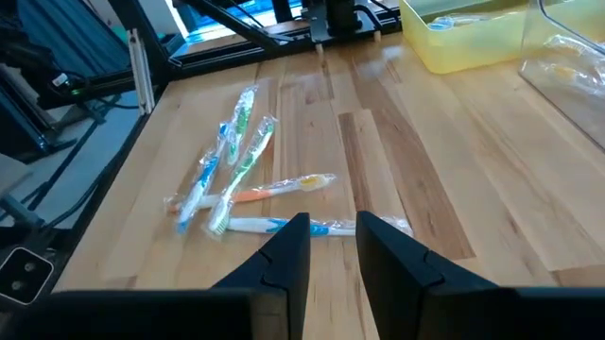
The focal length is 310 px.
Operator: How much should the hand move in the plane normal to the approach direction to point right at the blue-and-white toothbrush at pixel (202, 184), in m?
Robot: 0.136 to the left, 0.087 down
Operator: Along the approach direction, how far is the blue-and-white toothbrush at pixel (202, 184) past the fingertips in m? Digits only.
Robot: 0.233
